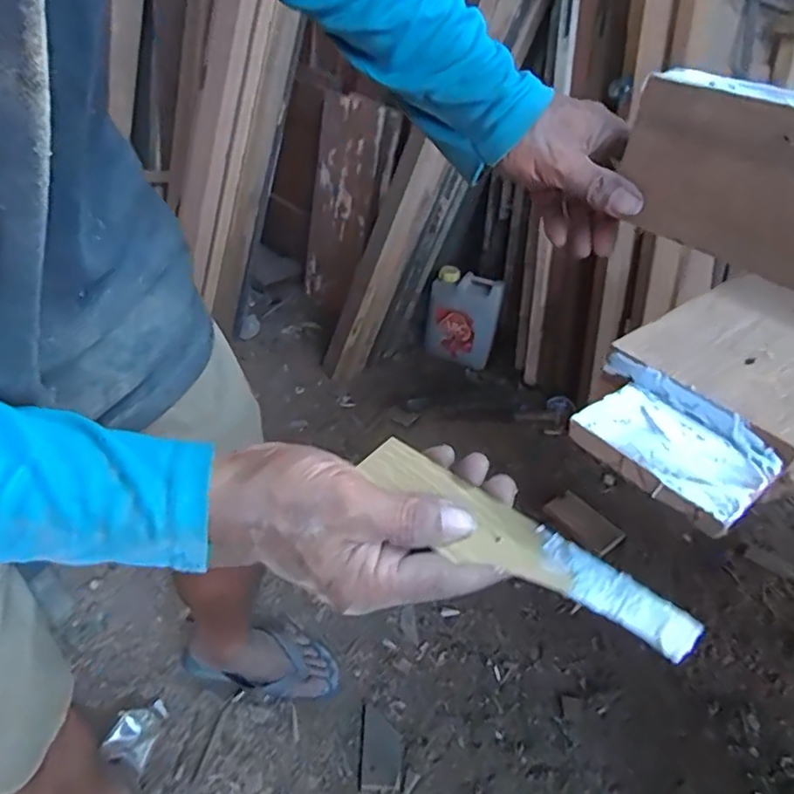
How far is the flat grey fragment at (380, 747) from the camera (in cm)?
96.1
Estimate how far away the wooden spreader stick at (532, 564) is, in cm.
30.0
